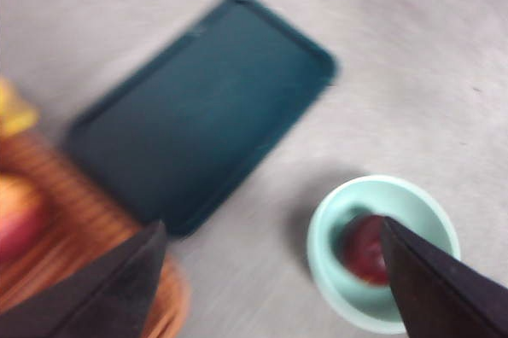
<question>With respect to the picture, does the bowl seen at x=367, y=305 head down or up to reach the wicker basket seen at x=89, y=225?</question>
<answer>up</answer>
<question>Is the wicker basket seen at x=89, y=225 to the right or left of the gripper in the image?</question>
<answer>left</answer>
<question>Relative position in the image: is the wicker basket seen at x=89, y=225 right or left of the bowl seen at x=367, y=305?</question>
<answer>left</answer>
